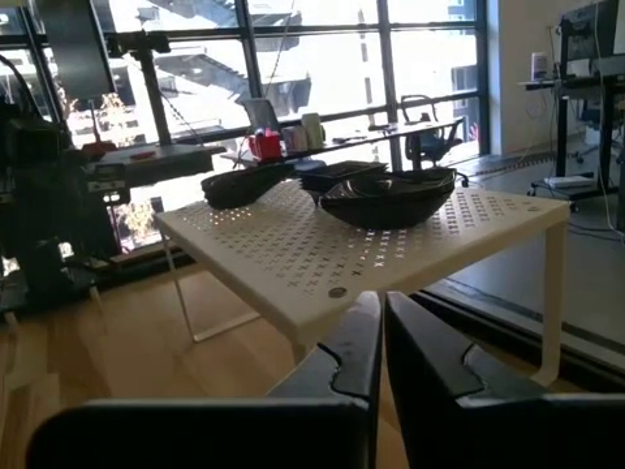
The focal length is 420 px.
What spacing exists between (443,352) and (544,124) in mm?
5831

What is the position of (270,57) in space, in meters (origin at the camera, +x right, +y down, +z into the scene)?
(-0.355, -1.510, 3.644)

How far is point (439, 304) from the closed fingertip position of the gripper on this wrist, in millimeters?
405

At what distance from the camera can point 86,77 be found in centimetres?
123.2

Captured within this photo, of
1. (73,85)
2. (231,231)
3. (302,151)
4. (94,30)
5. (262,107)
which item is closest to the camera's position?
(231,231)

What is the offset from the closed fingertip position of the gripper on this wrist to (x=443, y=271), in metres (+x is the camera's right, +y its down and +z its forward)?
(0.055, 0.002, 0.125)

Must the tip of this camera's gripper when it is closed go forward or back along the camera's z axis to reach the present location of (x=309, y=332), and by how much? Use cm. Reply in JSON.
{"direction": "forward", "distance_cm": 8.5}

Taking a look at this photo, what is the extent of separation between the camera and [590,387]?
0.324 metres

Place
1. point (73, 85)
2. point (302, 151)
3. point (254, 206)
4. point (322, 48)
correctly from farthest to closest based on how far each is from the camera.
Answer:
point (322, 48), point (302, 151), point (73, 85), point (254, 206)

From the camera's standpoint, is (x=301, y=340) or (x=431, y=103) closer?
(x=301, y=340)

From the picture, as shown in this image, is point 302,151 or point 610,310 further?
point 302,151

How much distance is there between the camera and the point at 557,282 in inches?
12.53

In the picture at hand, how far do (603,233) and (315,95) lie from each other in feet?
8.563

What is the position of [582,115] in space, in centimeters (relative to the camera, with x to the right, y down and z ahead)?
(244.2, -107.8, 360.1)

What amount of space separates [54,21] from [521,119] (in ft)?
15.987

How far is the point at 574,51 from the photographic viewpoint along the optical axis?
279.9 centimetres

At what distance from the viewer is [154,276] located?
72.4 centimetres

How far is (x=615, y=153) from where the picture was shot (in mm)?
3093

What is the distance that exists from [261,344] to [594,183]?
3.566 meters

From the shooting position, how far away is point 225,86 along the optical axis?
3.551m

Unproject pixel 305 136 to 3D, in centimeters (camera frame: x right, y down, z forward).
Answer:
(-3.9, -62.1, 268.2)

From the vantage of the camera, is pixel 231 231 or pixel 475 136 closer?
pixel 231 231

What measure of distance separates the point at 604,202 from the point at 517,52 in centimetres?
236.6

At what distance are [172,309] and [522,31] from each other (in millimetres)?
5297

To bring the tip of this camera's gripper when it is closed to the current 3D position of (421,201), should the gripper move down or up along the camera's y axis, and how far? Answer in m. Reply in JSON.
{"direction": "up", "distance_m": 0.041}

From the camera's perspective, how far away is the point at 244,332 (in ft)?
1.653

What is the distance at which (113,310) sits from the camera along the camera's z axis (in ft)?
2.045
